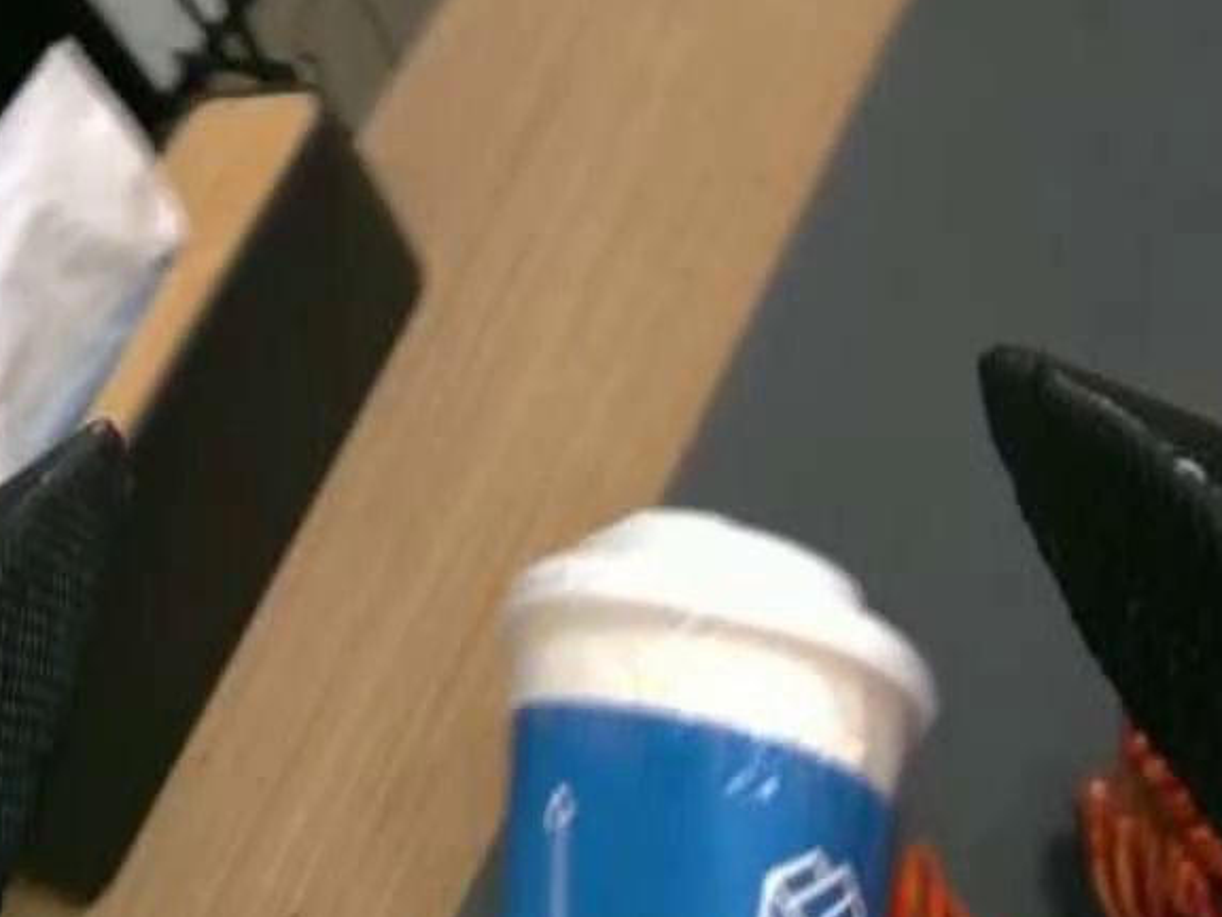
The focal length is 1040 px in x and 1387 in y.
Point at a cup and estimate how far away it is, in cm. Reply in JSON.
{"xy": [718, 714], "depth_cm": 18.7}
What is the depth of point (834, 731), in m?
0.184
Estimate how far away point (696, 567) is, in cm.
19.9
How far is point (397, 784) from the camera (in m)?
0.324
